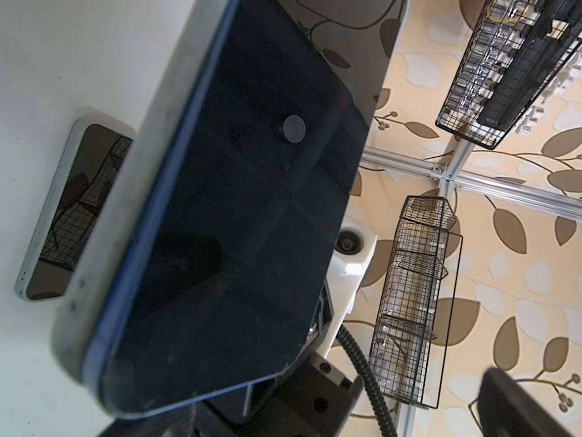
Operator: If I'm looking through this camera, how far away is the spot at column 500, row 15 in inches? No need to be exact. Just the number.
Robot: 11
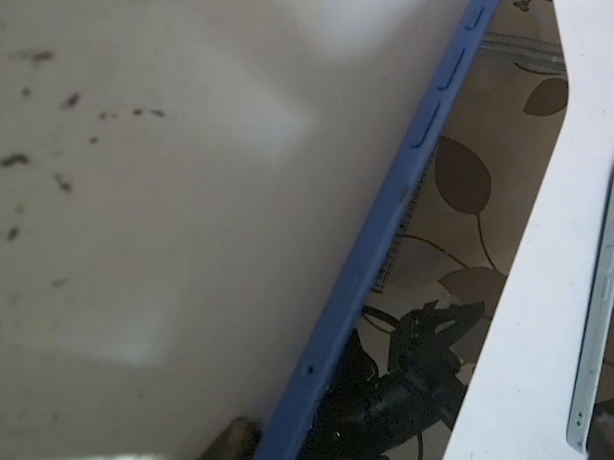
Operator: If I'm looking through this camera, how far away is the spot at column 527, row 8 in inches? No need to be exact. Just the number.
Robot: 5
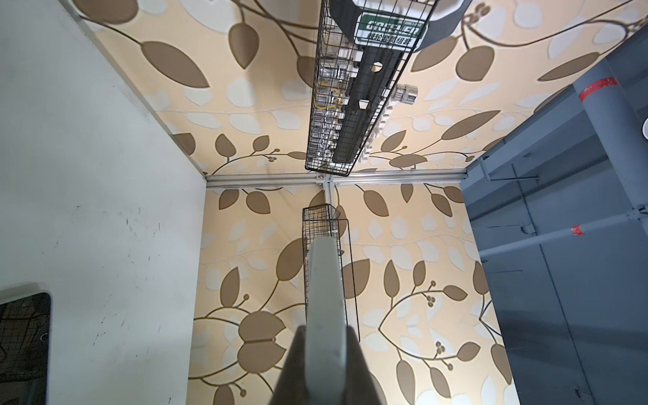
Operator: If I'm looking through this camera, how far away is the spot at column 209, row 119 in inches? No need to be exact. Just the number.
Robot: 23
